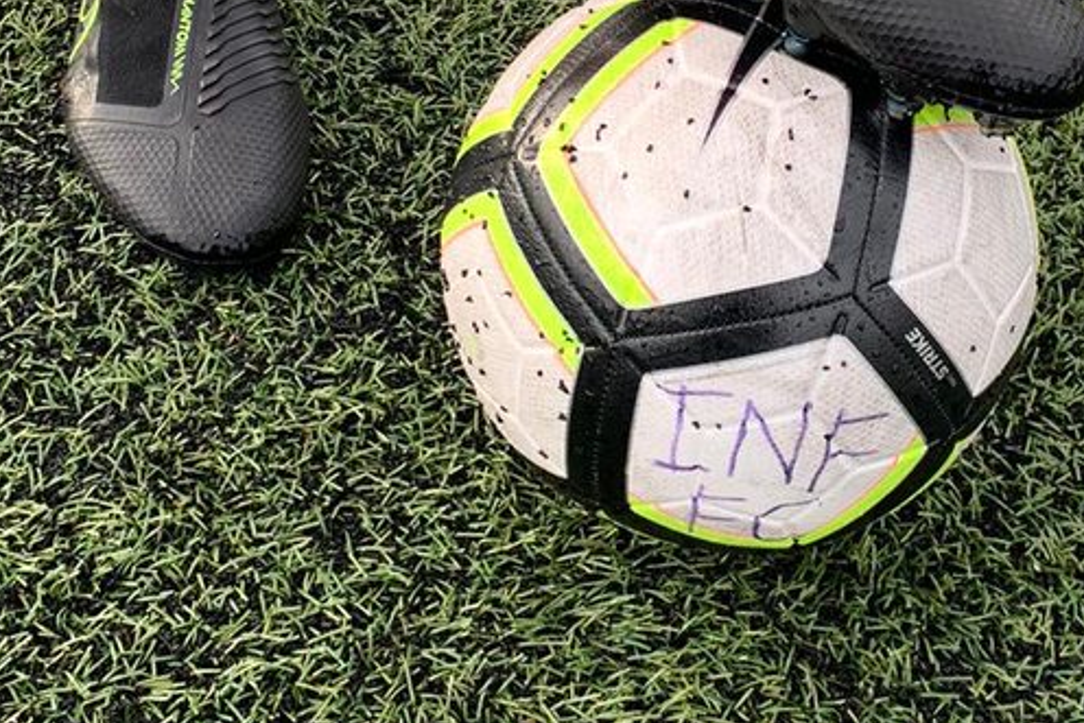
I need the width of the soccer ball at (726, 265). 0.200m
